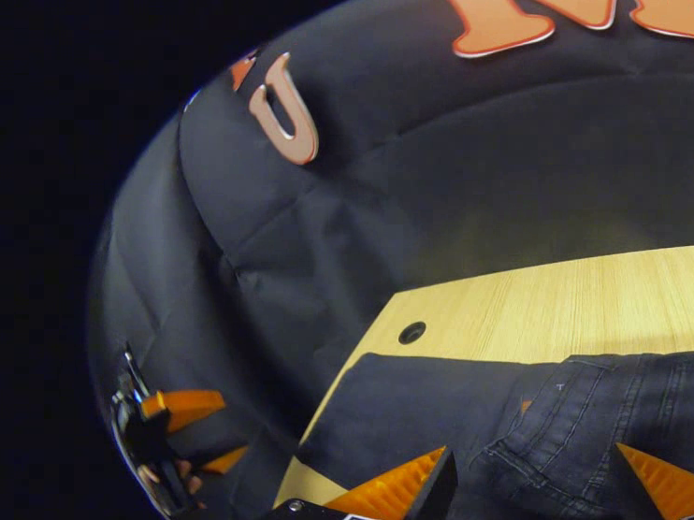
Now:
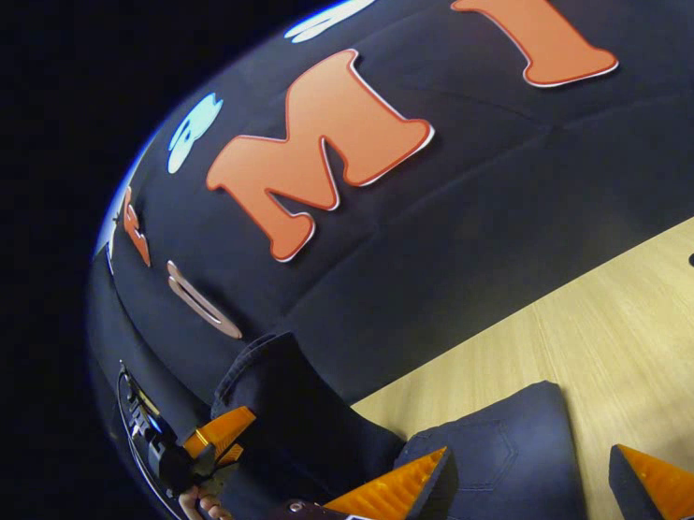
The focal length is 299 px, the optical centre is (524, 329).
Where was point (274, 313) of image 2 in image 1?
[387, 129]
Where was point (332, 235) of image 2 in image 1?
[566, 50]
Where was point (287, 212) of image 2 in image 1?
[519, 9]
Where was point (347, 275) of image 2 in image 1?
[559, 106]
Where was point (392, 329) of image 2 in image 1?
[568, 206]
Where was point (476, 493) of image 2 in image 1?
out of view
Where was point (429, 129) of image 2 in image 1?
out of view
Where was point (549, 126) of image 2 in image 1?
out of view
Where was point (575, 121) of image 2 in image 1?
out of view
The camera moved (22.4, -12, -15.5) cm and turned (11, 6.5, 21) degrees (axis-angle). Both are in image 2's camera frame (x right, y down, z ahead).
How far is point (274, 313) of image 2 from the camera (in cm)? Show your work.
In image 1: (387, 129)
Lens distortion: too large to triangulate
Depth by eye ≈ 46.5 cm
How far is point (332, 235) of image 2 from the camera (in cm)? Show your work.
In image 1: (566, 50)
Lens distortion: too large to triangulate
Depth by eye ≈ 39.3 cm
